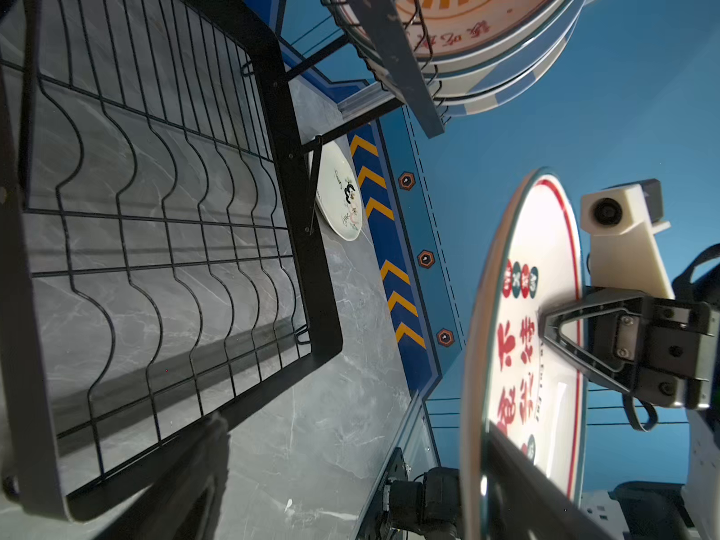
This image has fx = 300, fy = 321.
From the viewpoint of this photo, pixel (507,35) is 23 cm away.
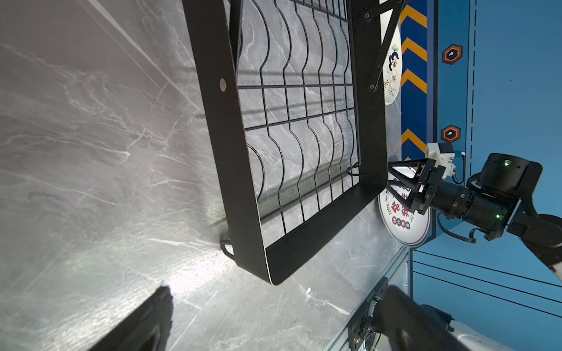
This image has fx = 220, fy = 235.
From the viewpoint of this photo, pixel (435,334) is 7 cm away.
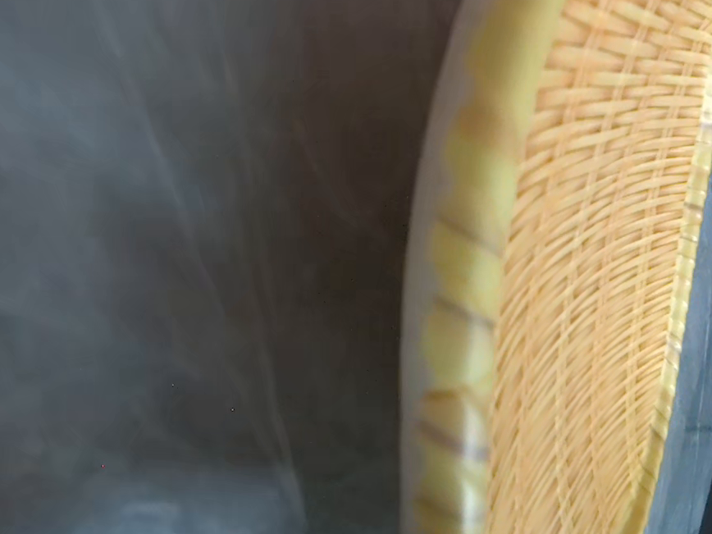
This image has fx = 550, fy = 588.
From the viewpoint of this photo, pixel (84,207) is 8 cm away.
